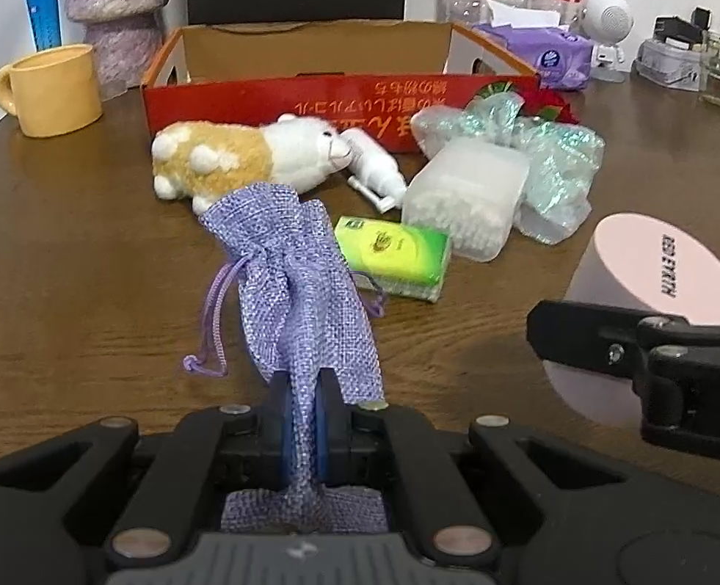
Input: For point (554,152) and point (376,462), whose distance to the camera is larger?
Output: Point (554,152) is the farther one.
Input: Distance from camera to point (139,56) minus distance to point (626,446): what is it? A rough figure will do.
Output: 36 cm more distance.
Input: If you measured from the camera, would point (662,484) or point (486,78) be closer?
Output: Point (662,484) sits closer.
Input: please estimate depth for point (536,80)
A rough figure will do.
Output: The depth is 42 cm.
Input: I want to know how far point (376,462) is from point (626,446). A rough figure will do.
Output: Best guess: 18 cm.
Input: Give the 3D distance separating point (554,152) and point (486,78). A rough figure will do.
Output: approx 10 cm
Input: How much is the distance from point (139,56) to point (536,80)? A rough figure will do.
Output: Straight line: 46 cm.
